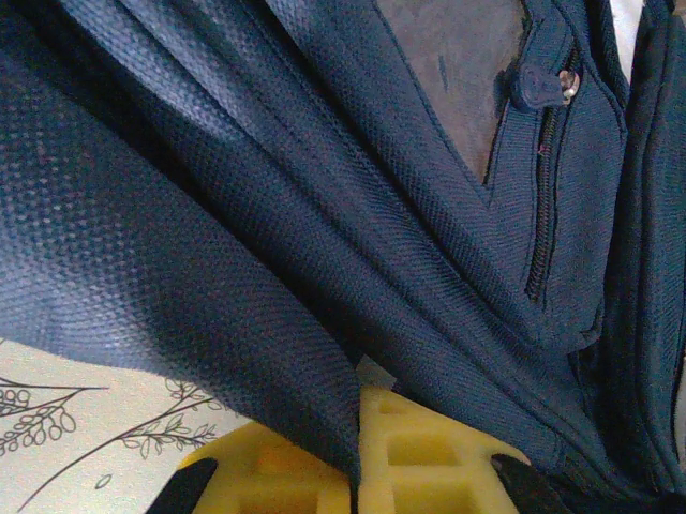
<question>Is the spot at pixel (327, 356) farther from the camera than the spot at pixel (580, 69), or is it the other way around?</question>
<answer>spot at pixel (580, 69)</answer>
<question>Is it the spot at pixel (62, 281) or the spot at pixel (398, 408) that's closer to the camera?</question>
<answer>spot at pixel (62, 281)</answer>
<question>How far away from the viewer does the spot at pixel (283, 142) sit, in mm? Digits only.</question>
<answer>82</answer>
<question>Distance, the spot at pixel (62, 281) to the spot at pixel (327, 419), in mm? Digits only.</question>
<answer>44</answer>
<question>dist the spot at pixel (398, 408) to the spot at pixel (580, 69), in mm? Digits only.</question>
<answer>173</answer>
